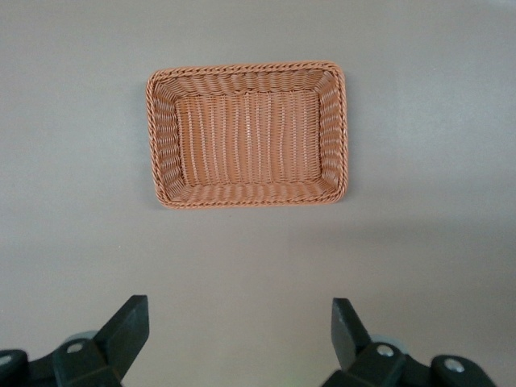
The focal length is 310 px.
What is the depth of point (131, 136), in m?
0.612
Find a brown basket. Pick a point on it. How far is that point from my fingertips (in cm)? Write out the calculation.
Where the fingertips would meet: pixel (240, 315), depth ≈ 16.4 cm
Brown basket: pixel (244, 135), depth ≈ 60.1 cm
Ahead = object depth - fingertip depth = 60.1 - 16.4 = 43.7 cm
Right of the fingertips ≈ -2.0 cm
Down from the fingertips ≈ -18.1 cm
Distance = √(ahead² + right² + down²) = √(43.7² + (-2.0)² + (-18.1)²) = 47.3 cm
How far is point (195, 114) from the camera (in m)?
0.598
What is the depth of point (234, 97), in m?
0.593
